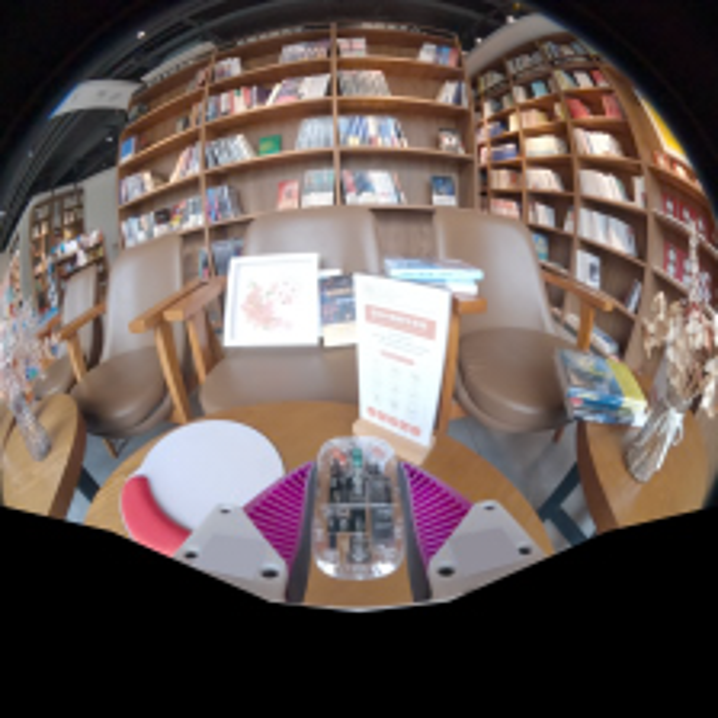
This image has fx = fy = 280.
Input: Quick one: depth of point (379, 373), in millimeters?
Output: about 332 mm
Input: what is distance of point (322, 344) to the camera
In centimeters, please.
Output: about 83.1 cm
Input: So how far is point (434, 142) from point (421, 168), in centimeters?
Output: about 25.3 cm
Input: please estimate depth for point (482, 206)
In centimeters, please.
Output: about 312.0 cm
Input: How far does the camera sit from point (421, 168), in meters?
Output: about 1.634 m
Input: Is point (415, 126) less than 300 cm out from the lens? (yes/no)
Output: yes
